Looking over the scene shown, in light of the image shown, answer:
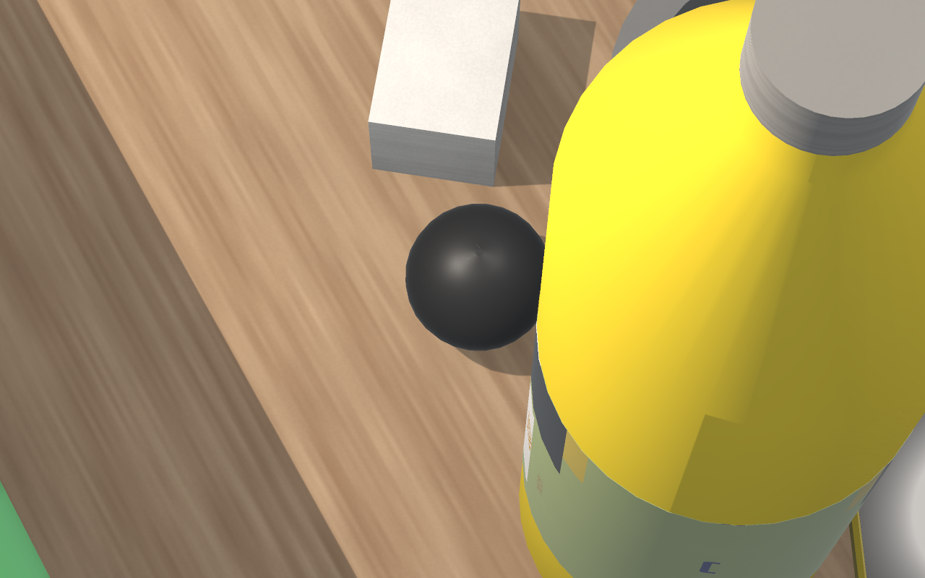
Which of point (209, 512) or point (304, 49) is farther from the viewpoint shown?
point (304, 49)

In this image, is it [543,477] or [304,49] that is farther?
[304,49]

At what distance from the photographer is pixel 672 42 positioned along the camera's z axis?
0.443 metres

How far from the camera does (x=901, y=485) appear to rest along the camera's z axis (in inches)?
26.31

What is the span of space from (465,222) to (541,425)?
120 millimetres

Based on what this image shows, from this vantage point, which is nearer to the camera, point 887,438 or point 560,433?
point 887,438

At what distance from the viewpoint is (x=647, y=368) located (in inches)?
17.40

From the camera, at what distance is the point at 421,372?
0.687m

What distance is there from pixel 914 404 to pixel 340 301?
0.882 ft

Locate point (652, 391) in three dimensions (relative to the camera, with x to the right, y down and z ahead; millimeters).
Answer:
(35, 19, 446)

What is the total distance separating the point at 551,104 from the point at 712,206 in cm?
30.4

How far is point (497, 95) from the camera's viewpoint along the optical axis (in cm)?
67.6

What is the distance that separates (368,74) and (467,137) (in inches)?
2.26

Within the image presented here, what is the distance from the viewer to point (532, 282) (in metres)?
0.660

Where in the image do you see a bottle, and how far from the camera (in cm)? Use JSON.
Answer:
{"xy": [730, 293], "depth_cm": 42.2}

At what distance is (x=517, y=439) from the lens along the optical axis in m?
0.681

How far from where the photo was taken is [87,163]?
70.8 centimetres

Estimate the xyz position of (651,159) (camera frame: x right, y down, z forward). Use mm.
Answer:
(34, -23, 425)
